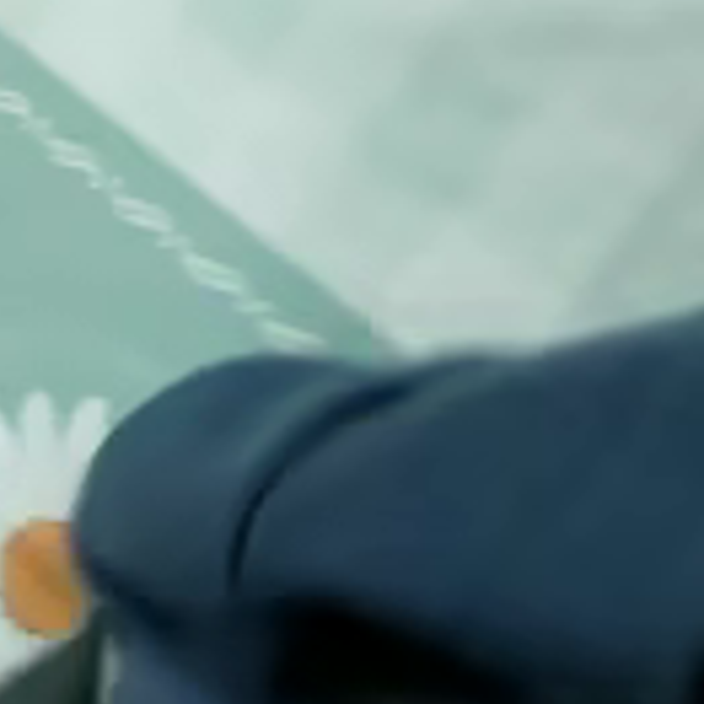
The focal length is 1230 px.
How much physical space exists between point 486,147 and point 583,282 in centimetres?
4.8

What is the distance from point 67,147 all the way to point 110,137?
17 mm

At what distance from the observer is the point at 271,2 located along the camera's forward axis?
0.390 m

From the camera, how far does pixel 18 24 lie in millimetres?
423

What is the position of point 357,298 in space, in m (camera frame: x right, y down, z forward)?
(0.001, -0.016, 0.366)

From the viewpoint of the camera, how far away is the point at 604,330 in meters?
0.340

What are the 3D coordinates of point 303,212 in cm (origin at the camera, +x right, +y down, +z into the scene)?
(-1.5, -4.2, 37.6)

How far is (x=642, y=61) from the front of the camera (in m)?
0.349

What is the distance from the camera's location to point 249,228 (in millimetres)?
382

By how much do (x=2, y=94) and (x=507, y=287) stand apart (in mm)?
193

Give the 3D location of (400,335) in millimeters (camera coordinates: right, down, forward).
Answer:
(14, -5, 360)

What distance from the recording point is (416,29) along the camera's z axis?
37.2cm

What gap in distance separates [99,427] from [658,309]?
174 mm

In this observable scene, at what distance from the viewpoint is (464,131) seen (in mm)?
362

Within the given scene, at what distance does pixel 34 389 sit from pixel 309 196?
0.369ft

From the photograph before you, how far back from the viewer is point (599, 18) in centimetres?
35.5

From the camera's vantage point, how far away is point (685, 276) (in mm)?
335

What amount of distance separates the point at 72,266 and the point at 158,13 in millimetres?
87
